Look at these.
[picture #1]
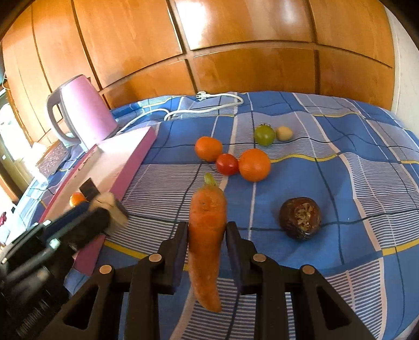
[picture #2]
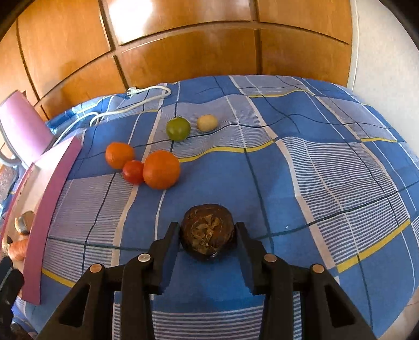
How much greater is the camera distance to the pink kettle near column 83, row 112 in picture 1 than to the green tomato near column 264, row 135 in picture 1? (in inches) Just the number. 4.5
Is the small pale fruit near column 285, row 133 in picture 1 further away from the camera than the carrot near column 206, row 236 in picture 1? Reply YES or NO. YES
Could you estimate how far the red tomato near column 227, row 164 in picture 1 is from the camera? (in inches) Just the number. 8.1
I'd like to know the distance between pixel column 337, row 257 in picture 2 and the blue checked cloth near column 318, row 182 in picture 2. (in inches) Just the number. 3.2
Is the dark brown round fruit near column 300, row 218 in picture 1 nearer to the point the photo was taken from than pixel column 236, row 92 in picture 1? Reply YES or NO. YES
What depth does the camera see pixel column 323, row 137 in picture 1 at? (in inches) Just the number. 9.2
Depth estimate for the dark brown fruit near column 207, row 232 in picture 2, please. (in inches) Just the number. 4.0
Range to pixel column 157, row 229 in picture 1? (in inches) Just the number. 6.7
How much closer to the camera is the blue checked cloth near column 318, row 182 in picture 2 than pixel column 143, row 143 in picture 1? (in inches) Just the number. 5.9
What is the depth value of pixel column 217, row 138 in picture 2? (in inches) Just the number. 8.3
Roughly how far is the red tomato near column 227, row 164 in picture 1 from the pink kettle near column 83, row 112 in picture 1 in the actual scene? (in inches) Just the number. 17.1
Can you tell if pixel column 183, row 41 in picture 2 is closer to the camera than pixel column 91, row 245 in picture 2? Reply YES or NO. NO
